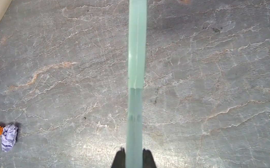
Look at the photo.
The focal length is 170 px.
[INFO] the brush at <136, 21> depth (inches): 3.7
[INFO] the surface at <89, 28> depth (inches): 12.3
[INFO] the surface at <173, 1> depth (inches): 10.7
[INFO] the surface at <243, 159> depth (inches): 10.5
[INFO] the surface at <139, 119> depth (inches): 3.9
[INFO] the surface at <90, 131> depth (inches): 12.7
